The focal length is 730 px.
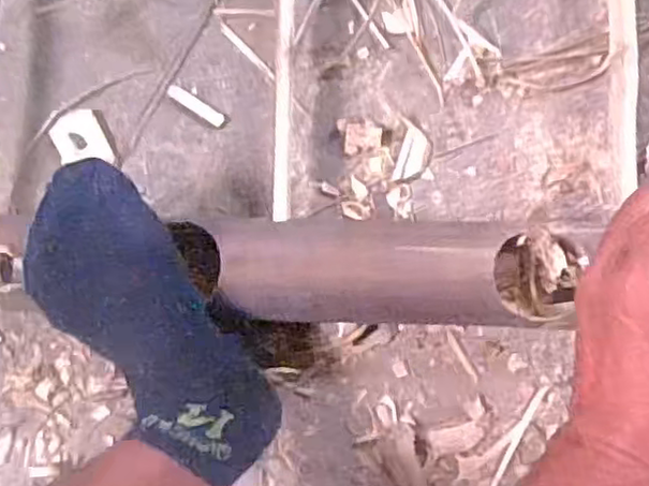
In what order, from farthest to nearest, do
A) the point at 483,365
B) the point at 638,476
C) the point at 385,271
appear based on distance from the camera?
the point at 483,365 → the point at 385,271 → the point at 638,476

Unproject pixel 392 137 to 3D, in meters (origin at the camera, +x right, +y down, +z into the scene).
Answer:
(0.051, -0.079, 0.542)

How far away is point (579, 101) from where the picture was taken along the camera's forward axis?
1.740ft

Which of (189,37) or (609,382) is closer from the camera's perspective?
(609,382)

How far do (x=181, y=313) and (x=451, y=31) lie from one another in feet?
0.942

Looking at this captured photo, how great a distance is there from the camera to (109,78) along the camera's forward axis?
56.6 centimetres

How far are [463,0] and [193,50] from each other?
209 millimetres

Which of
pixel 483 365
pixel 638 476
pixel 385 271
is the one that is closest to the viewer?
pixel 638 476

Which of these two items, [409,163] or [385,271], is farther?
[409,163]

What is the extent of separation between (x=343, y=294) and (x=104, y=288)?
0.494 ft

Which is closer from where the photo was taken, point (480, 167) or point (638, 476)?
point (638, 476)

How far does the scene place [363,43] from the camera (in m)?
0.545

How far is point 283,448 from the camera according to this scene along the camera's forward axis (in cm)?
54.2

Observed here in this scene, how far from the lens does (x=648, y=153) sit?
0.518 metres

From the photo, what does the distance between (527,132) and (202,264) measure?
254 mm

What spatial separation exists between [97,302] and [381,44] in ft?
0.910

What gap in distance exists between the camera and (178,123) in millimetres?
557

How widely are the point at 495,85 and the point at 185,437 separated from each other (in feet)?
1.066

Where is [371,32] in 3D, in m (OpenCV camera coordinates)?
(0.036, -0.158, 0.541)

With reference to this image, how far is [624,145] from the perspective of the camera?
1.581 ft

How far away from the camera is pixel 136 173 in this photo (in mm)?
554

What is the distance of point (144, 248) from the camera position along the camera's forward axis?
0.444 metres

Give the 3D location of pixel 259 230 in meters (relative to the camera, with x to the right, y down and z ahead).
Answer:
(-0.043, -0.009, 0.482)
